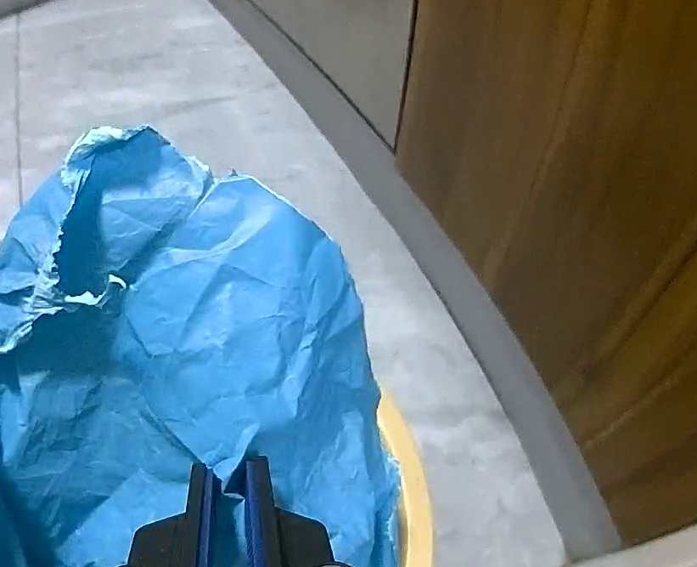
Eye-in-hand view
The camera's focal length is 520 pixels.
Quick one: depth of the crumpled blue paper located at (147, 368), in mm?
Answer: 123 millimetres.
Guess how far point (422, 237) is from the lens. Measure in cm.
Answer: I'd estimate 58.4 centimetres.
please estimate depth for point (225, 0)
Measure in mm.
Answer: Roughly 922 millimetres.
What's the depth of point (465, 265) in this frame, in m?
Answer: The camera is 0.509 metres from point (465, 265).
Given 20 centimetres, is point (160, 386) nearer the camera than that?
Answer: Yes
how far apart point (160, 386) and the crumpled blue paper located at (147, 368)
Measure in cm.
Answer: I'd say 0.6 centimetres.
